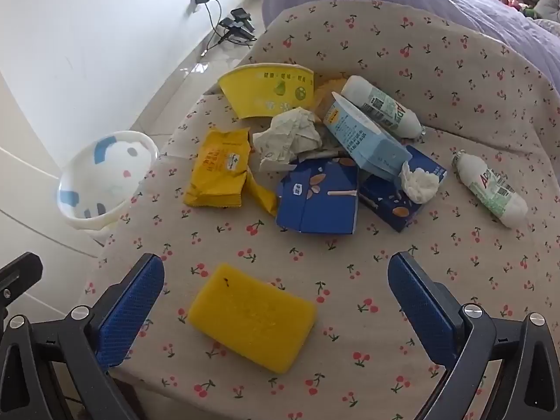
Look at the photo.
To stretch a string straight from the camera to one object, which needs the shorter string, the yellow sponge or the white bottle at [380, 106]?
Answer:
the yellow sponge
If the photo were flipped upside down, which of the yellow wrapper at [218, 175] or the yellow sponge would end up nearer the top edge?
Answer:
the yellow sponge
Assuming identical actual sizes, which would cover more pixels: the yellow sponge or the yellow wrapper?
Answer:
the yellow sponge
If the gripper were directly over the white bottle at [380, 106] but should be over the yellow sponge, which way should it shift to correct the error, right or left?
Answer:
left
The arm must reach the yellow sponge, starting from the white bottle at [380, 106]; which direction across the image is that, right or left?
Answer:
left
